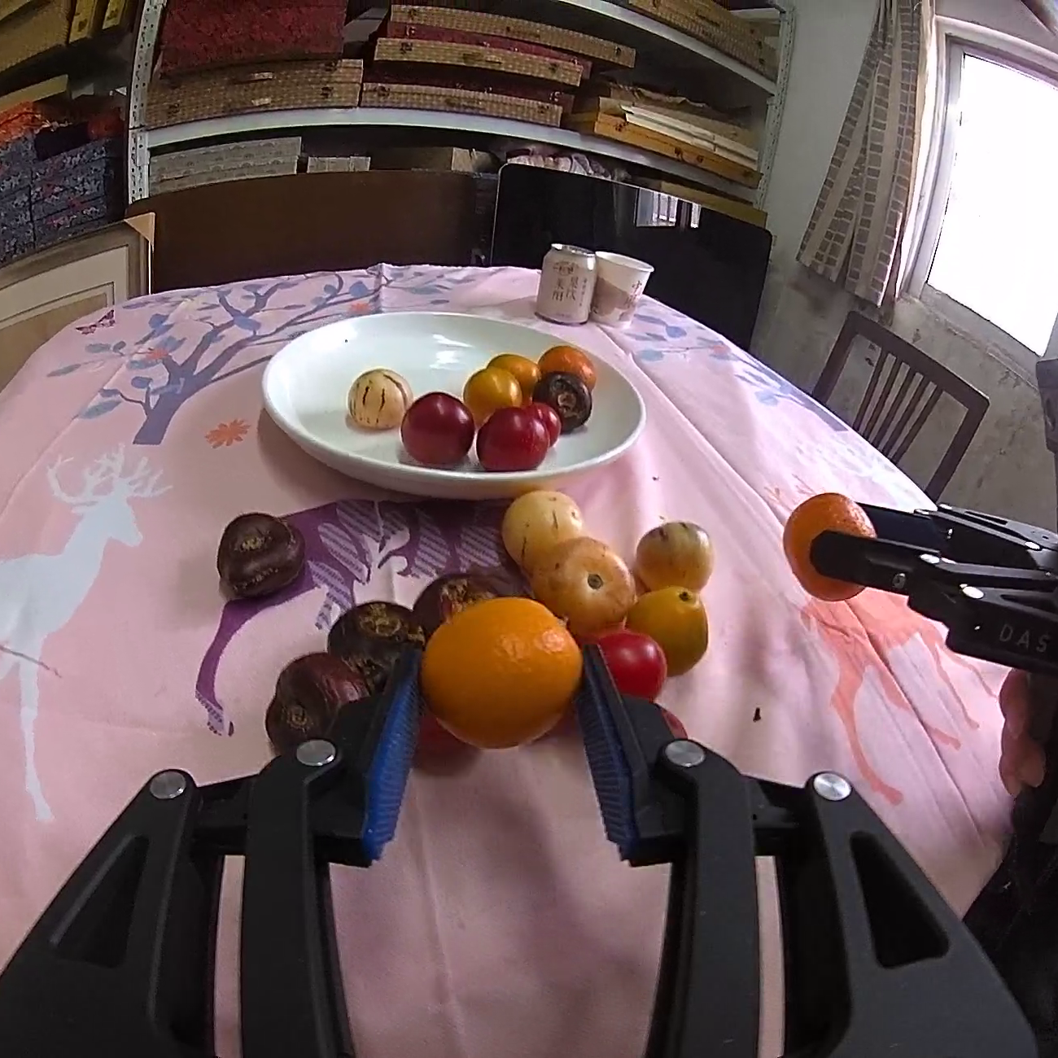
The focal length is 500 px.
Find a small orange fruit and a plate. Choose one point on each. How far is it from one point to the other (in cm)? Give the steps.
Small orange fruit: pixel (503, 666), depth ≈ 10.3 cm
Plate: pixel (308, 380), depth ≈ 32.4 cm
Offset across the image ≈ 19.2 cm
Depth offset = 32.4 − 10.3 = 22.1 cm
Straight-line distance = √(offset across the image² + depth offset²) = √(19.2² + 22.1²) = 29.3 cm
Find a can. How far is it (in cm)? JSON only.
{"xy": [566, 288], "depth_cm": 52.1}
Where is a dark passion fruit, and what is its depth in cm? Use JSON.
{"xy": [259, 556], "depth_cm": 19.8}
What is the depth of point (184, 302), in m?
0.483
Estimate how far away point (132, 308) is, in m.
0.471
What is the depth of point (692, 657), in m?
0.188
